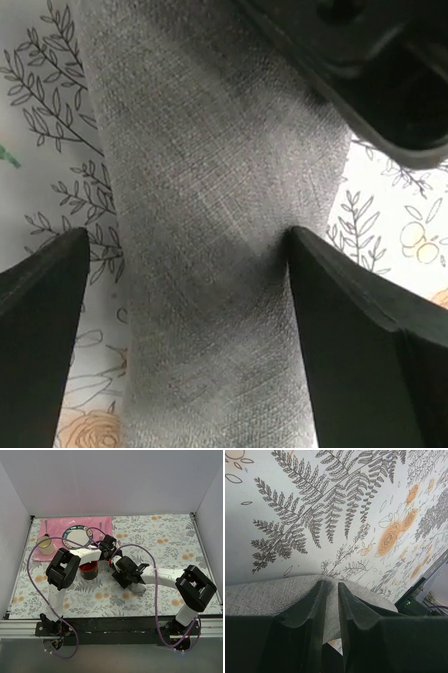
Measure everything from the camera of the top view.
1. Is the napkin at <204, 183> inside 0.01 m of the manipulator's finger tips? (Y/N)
N
